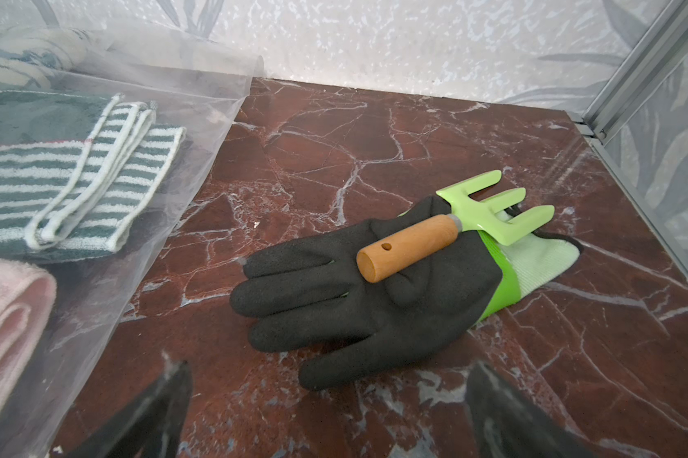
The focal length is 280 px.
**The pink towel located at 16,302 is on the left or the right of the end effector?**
left

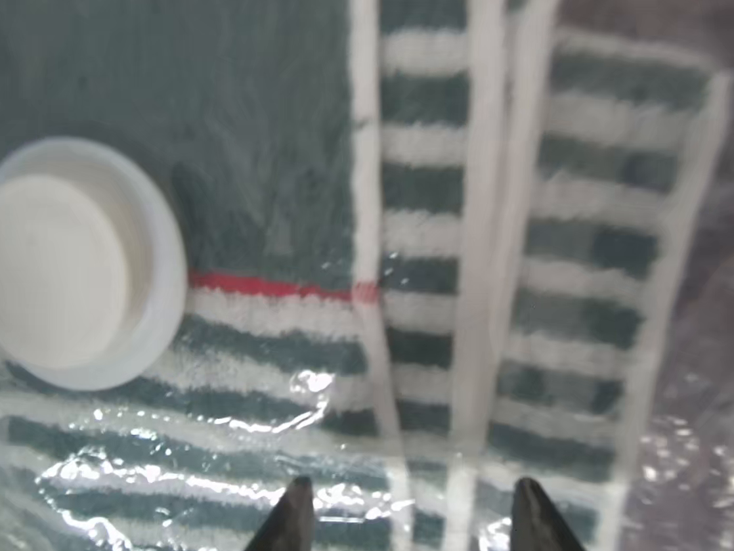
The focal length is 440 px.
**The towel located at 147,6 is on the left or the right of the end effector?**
left

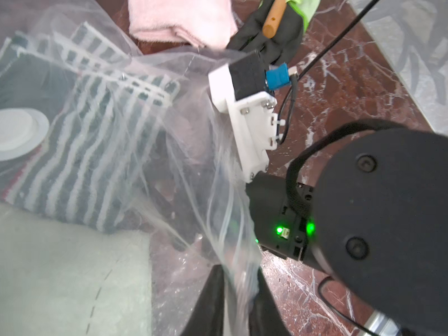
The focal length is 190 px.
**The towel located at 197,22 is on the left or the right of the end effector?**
left

